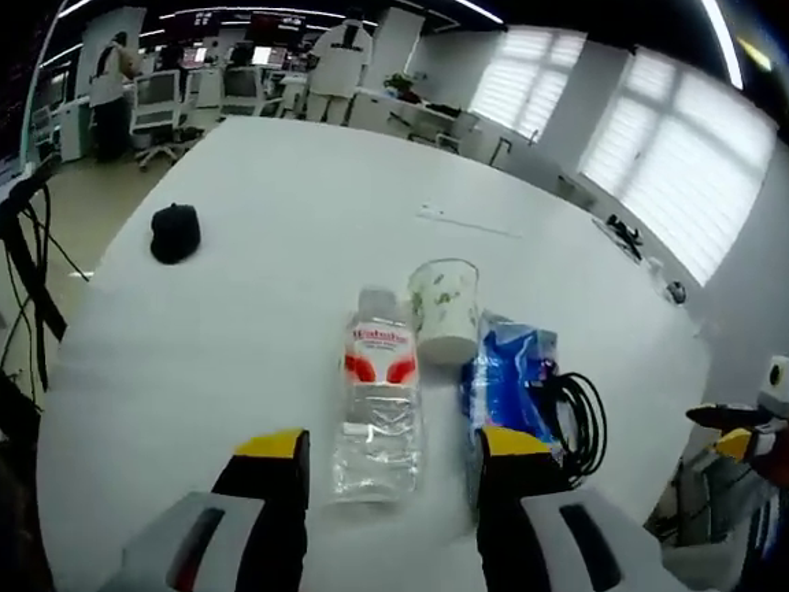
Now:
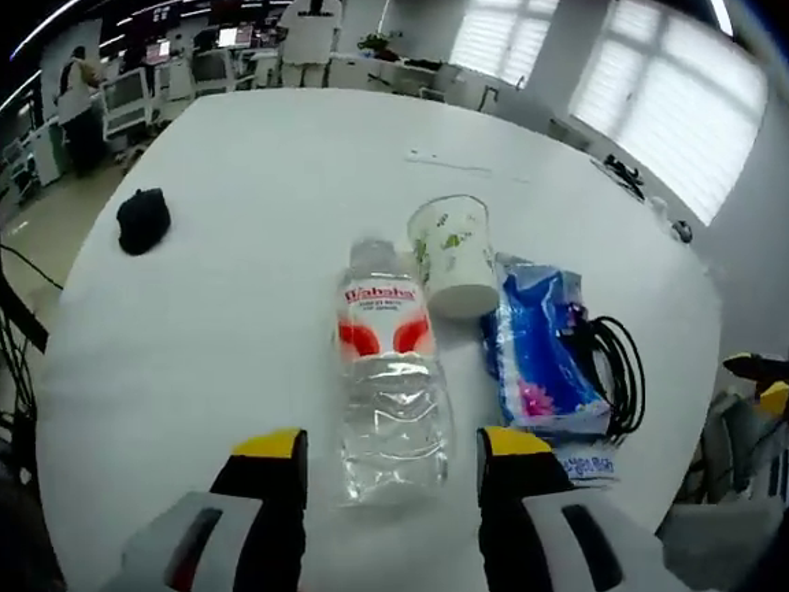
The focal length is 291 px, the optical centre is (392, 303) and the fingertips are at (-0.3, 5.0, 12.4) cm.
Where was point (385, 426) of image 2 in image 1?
[374, 440]
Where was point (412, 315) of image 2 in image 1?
[404, 356]
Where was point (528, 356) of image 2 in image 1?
[497, 401]
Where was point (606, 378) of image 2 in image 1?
[568, 426]
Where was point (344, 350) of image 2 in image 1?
[347, 375]
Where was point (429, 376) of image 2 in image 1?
[412, 404]
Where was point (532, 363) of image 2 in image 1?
[500, 407]
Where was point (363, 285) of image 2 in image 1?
[368, 327]
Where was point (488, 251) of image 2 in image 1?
[473, 310]
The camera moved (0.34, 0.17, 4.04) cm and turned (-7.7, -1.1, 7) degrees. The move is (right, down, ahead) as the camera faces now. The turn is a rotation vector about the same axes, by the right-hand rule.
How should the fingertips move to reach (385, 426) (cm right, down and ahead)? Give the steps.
In image 1: (374, 440)
Lens distortion: too large to triangulate
Estimated depth ≈ 11.9 cm
Right of the camera ≈ -0.3 cm
Down from the camera ≈ 5.4 cm
Offset = (right, down, depth) - fingertips = (-0.3, 5.4, 11.9) - (-0.3, 5.0, 12.4) = (0.0, 0.4, -0.5) cm
If I closed now, would that point be between the fingertips? yes
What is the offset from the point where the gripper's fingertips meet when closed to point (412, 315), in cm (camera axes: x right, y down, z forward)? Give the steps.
In image 1: (404, 356)
Lens distortion: small
Without the rotation = (404, 356) rotated by (7.7, 1.1, -7) degrees = (413, 314)
Parallax in x = 413 - 412 = 1 px, too small to triangulate
Estimated depth ≈ 14.6 cm
Right of the camera = (x - centre x) · depth / focal length = (412 - 392) · 14.6 / 291 = 1.0 cm
Down from the camera = (y - centre y) · depth / focal length = (315 - 303) · 14.6 / 291 = 0.6 cm
Offset = (right, down, depth) - fingertips = (1.0, 0.6, 14.6) - (-0.3, 5.0, 12.4) = (1.3, -4.4, 2.2) cm
If I closed now, would that point be between the fingertips? no
